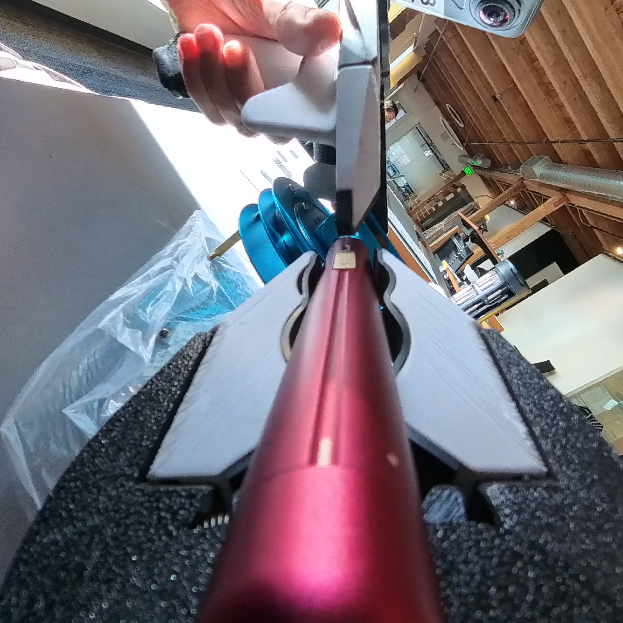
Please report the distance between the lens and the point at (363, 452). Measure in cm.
5.4
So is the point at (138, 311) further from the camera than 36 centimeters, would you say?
no
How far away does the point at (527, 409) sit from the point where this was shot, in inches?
2.8
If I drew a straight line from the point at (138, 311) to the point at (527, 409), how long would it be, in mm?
170
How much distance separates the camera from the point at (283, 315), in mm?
101
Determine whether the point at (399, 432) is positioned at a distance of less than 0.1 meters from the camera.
yes
